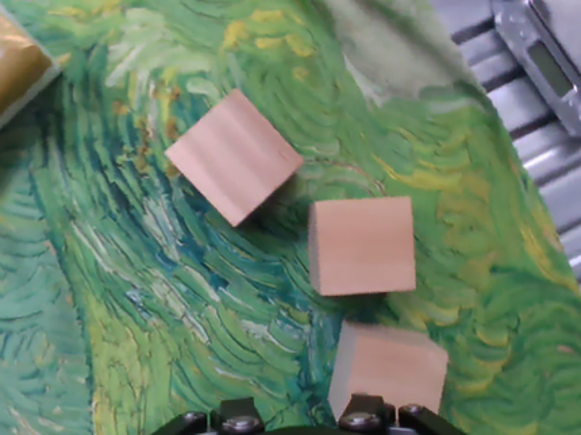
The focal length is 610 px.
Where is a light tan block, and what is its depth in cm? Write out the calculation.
Position in the image: (234, 156)
Edges: (200, 119), (269, 195)
Apparent size = √((269 − 200)² + (195 − 119)²) = 103 px
Actual size ≈ 6.1 cm
Depth = focal length × actual size ÷ apparent size = 610 × 6.1 ÷ 103 = 36.1 cm
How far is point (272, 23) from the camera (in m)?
0.421
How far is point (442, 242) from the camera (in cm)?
44.0
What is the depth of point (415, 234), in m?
0.437
